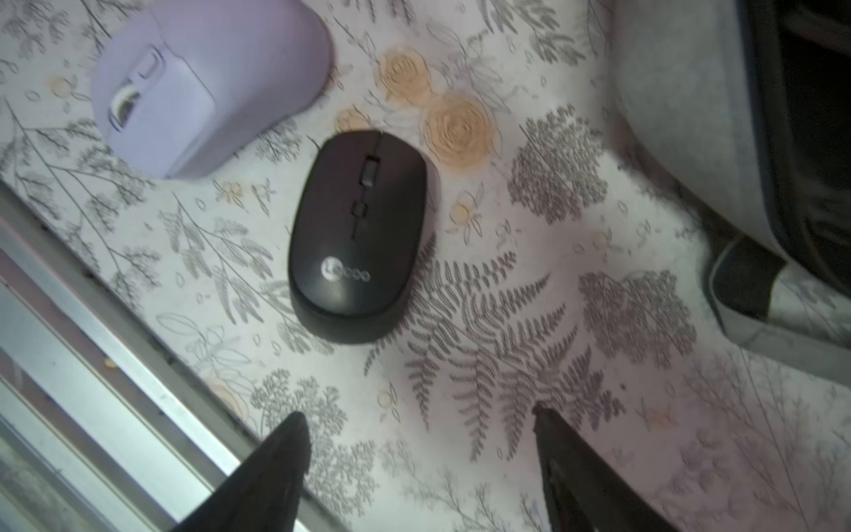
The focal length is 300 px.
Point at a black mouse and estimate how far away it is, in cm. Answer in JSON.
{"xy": [359, 235], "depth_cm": 13.3}
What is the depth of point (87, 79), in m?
0.15
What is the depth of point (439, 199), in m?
0.17
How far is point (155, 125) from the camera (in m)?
0.13
